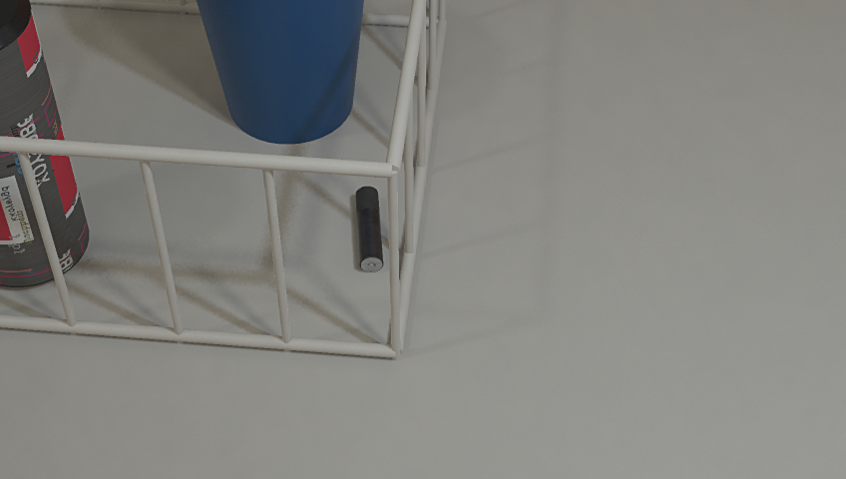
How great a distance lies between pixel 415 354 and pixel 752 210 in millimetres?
176

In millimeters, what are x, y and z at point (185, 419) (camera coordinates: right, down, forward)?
(-96, 72, 553)

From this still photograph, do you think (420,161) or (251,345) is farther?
(420,161)

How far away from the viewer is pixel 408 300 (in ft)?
1.93

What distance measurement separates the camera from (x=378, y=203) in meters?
0.63

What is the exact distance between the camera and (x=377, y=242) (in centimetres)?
60.6

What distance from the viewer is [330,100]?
0.65m

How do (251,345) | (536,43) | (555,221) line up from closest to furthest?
(251,345)
(555,221)
(536,43)

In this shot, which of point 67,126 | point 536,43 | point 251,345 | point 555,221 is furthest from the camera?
point 536,43

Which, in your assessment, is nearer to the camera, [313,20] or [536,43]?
[313,20]

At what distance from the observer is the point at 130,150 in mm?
498

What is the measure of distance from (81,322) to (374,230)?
13.2cm

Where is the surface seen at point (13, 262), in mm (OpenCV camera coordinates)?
(-174, 10, 583)

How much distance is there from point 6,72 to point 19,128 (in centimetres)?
2.8

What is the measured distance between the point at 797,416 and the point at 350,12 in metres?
0.26

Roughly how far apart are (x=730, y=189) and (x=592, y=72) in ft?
0.33

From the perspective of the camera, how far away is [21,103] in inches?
20.87

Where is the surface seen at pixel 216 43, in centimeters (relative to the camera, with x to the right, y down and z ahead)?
(-9.3, -8.9, 62.4)

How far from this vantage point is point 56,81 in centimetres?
69.3

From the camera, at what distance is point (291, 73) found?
2.042ft

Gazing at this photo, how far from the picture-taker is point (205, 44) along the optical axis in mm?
713

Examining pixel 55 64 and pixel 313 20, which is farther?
pixel 55 64

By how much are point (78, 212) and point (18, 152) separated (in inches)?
3.72
